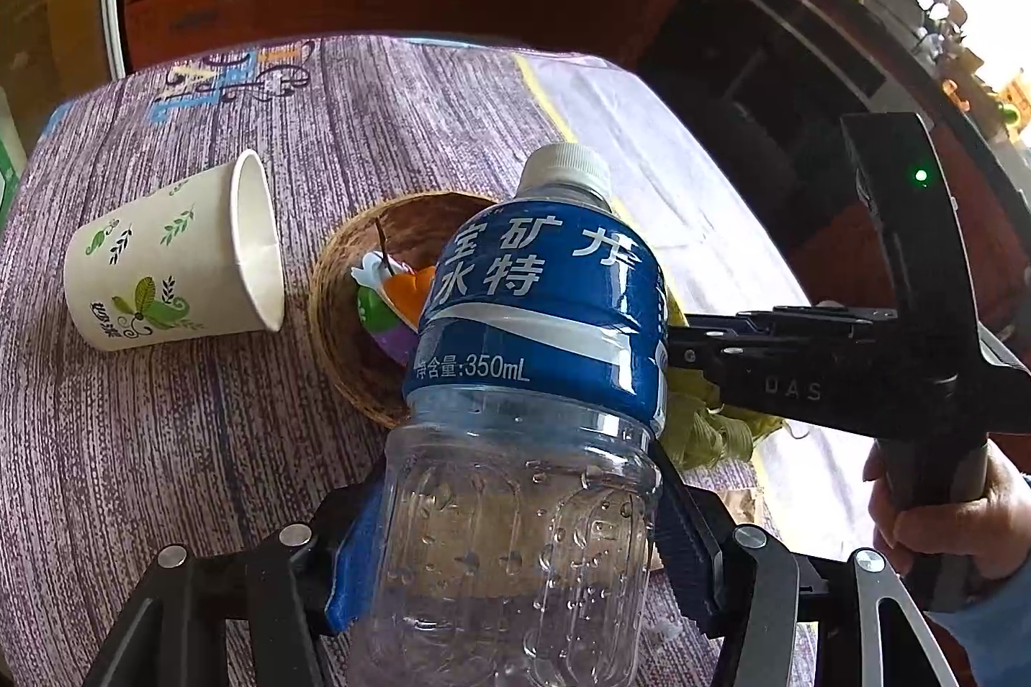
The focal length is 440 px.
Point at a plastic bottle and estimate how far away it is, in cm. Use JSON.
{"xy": [494, 640], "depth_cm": 6.7}
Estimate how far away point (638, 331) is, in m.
0.088
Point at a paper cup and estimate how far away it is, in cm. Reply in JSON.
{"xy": [186, 260], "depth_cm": 10.6}
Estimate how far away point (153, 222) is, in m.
0.103
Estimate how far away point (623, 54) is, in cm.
94.9
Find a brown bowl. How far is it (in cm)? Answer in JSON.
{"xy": [418, 224], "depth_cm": 18.3}
